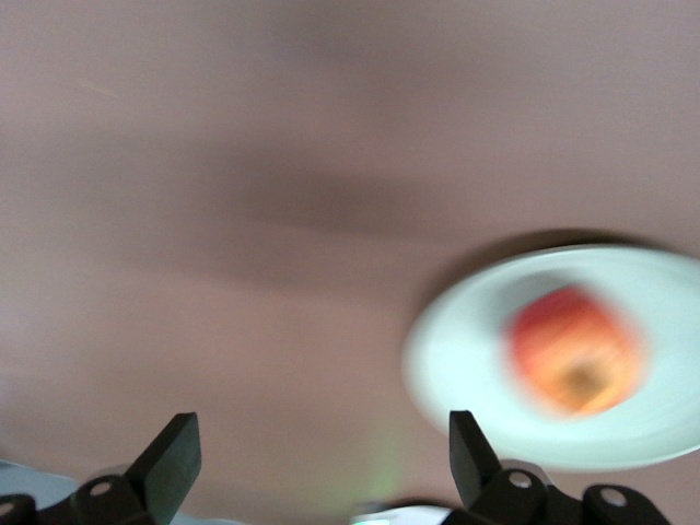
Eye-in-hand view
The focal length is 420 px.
the red-orange fruit @ column 574, row 350 distance from the green plate @ column 656, row 439 - 0.145 m
the green plate @ column 656, row 439 vs the red-orange fruit @ column 574, row 350 nearer - The red-orange fruit
distance from camera to the spot at pixel column 25, row 216 - 0.380 m
the spot at pixel column 200, row 30 z distance from camera - 0.248 m
the spot at pixel column 458, row 178 depth estimate - 0.263 m
greater camera distance (the spot at pixel column 324, row 184, the spot at pixel column 171, row 386) - The spot at pixel column 171, row 386
estimated depth of the spot at pixel column 150, row 340 - 0.446 m
